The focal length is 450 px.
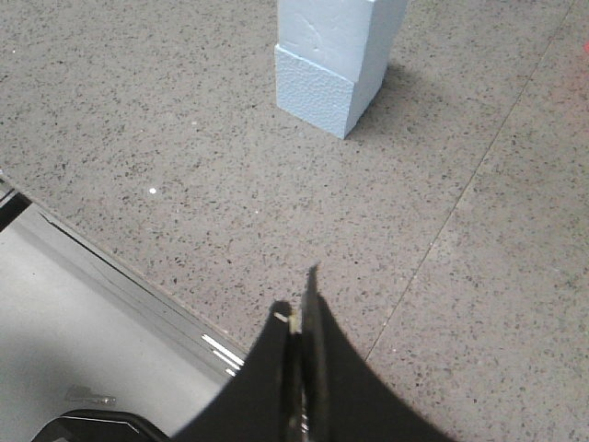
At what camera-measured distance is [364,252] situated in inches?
11.56

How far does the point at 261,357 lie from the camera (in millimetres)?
85

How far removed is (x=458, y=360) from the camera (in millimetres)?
263

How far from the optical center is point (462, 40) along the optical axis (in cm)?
38.7

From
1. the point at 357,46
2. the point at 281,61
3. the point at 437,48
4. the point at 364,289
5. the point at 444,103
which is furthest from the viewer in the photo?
the point at 437,48

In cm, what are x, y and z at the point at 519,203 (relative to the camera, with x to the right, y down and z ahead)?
(15.6, -0.4, 31.3)

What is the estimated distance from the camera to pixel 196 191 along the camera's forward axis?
313mm

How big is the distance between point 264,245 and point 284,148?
78mm

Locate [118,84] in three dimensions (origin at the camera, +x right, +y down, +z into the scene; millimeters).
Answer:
(-135, -98, 356)

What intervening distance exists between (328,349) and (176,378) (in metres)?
0.957

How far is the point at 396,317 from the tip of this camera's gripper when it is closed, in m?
0.172

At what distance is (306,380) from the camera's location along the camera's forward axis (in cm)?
9.6

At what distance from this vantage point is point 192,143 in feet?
1.088

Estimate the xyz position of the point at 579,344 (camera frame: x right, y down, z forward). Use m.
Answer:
(0.169, 0.079, 0.269)

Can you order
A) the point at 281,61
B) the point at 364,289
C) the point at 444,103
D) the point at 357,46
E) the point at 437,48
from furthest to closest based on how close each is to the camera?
the point at 437,48 → the point at 444,103 → the point at 281,61 → the point at 364,289 → the point at 357,46

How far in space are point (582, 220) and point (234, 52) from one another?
28.7 centimetres

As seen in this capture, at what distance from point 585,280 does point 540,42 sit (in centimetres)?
21.3

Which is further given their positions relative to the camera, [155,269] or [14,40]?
[14,40]

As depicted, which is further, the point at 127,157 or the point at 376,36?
the point at 127,157

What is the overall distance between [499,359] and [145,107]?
295 mm

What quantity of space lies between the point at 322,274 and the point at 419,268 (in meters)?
0.062

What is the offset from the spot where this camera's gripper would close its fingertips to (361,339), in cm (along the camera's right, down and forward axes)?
(3.8, 4.4, 15.1)

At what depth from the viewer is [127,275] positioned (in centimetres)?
30.6

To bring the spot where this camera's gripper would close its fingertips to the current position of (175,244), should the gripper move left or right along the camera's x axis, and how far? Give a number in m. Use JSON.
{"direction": "left", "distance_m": 0.078}

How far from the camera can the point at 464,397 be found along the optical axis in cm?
25.4

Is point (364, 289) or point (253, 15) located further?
point (253, 15)

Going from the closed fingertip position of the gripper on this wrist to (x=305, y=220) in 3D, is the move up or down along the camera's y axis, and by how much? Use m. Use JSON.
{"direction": "up", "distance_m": 0.025}
